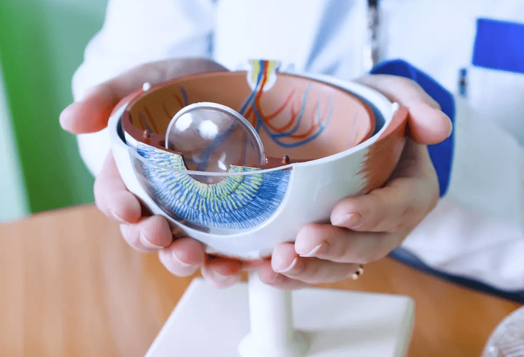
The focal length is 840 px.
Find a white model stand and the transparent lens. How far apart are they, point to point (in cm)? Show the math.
White model stand: at (275, 323), depth ~ 48.0 cm
Transparent lens: at (213, 139), depth ~ 41.8 cm
Gap across the image ~ 10.7 cm
Depth gap = 48.0 - 41.8 = 6.2 cm
Straight-line distance = sqrt(gap across the image**2 + depth gap**2) = sqrt(10.7**2 + 6.2**2) = 12.4 cm
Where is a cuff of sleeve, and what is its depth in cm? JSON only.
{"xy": [446, 105], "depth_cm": 53.3}
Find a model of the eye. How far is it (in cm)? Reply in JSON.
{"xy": [252, 153], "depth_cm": 42.4}
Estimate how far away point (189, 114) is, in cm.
41.6
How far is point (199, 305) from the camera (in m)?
0.537
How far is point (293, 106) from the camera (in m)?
0.499
